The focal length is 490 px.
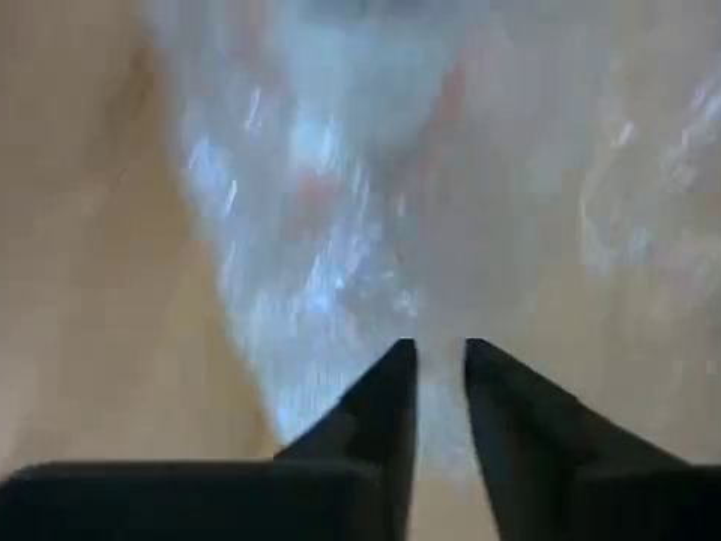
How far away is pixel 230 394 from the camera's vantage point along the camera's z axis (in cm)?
21.7

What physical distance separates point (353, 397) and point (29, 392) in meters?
0.195

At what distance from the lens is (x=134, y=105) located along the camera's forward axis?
0.823 feet

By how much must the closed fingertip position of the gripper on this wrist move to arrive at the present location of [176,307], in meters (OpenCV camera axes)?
(-0.101, -0.003, 0.117)

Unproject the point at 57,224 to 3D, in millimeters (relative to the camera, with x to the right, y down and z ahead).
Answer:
(-138, -21, 232)

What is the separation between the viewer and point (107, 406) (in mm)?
212

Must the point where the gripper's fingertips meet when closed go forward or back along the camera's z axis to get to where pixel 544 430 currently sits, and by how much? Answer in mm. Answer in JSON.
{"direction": "back", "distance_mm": 45}

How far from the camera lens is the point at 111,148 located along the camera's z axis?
9.61 inches

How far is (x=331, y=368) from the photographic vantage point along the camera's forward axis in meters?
0.221

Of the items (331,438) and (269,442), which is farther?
(269,442)

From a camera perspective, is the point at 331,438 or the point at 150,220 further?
the point at 150,220

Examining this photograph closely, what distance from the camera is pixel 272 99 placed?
9.82 inches

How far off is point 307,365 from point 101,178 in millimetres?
133

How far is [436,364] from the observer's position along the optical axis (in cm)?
22.3

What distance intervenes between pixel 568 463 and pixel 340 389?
0.170 metres

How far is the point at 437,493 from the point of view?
211mm

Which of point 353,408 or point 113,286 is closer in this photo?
point 353,408

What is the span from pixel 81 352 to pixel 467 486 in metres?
0.178

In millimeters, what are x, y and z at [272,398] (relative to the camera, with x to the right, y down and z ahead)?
(-38, 57, 218)

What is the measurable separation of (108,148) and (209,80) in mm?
60

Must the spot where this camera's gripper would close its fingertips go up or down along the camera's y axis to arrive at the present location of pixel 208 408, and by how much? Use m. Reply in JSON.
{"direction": "down", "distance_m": 0.039}

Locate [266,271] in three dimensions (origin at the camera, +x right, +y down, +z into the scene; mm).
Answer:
(-43, 0, 231)

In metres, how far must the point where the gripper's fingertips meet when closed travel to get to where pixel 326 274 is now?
0.129

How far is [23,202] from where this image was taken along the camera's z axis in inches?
9.21
